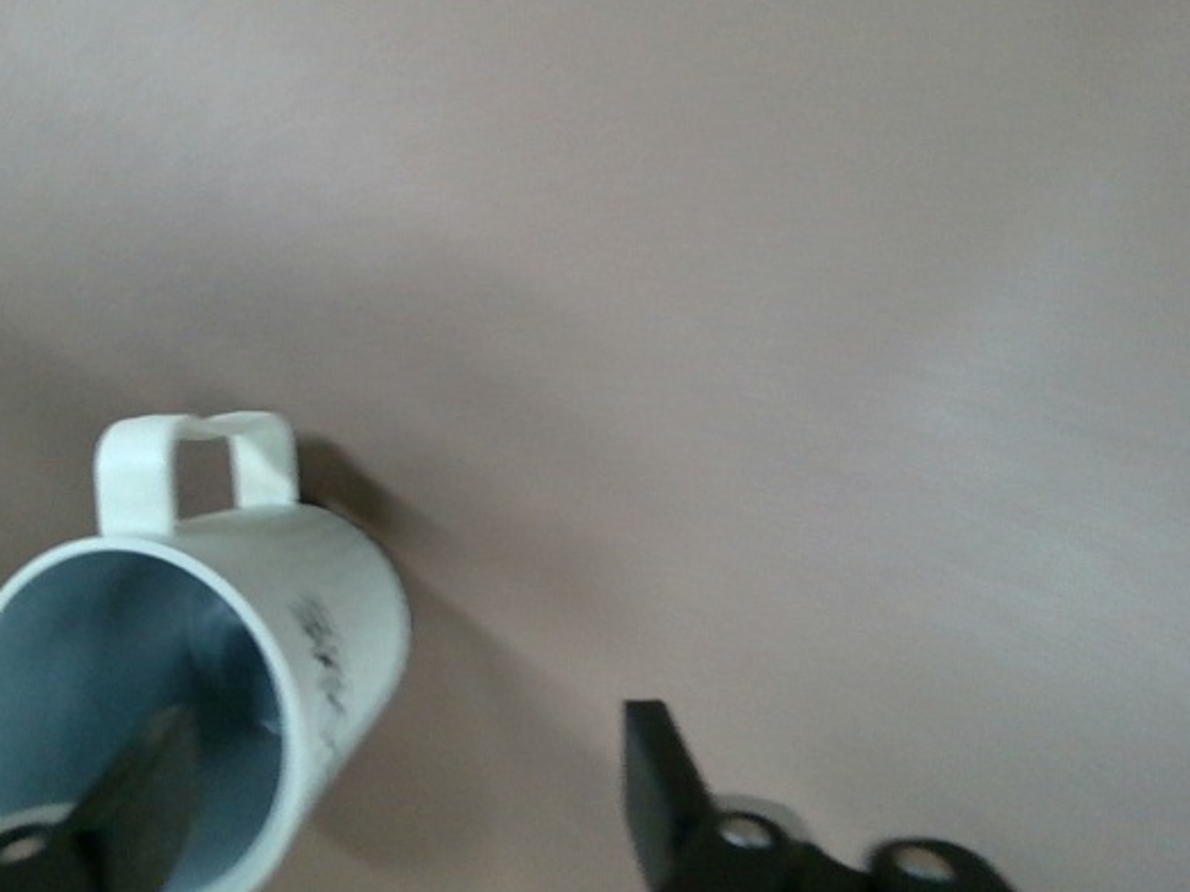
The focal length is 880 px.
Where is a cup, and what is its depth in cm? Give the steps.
Location: (253, 613)
Opposite edges: (36, 558), (341, 761)
Span in pixels = sqrt((341 - 36)**2 + (761 - 558)**2) = 366 px
Real span ~ 7.7 cm
Distance from the camera = focal length * real span / span in pixels = 880 * 7.7 / 366 = 18.5 cm
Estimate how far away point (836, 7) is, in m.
0.24
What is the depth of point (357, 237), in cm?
26.7
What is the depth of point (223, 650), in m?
0.25
